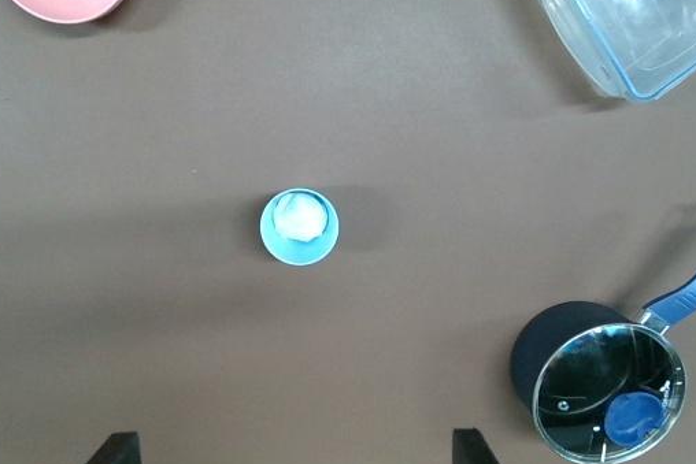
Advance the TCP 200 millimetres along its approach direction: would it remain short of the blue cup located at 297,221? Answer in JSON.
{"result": true}
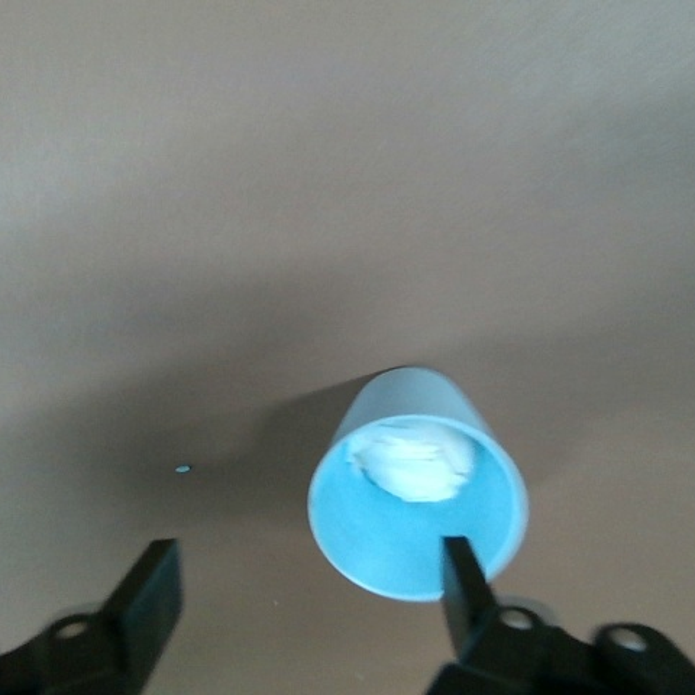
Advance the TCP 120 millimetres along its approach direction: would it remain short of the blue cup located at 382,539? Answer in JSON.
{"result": false}
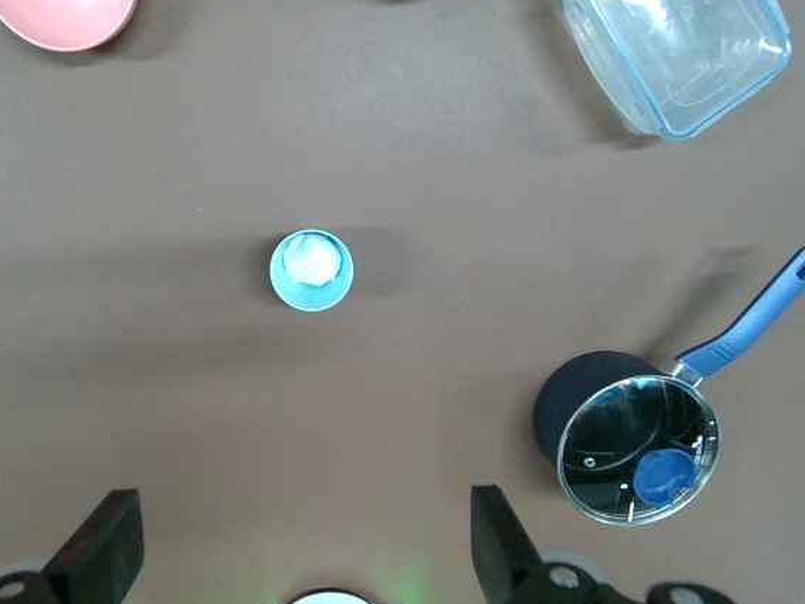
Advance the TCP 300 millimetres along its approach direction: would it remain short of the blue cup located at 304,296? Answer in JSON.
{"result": true}
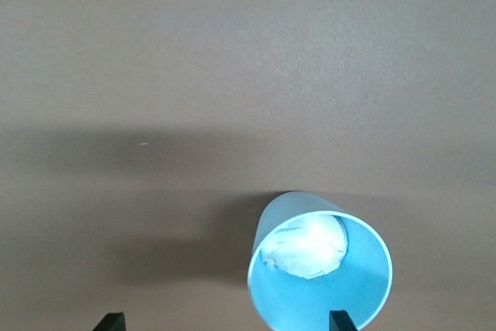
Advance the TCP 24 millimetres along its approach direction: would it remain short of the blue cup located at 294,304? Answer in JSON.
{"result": true}
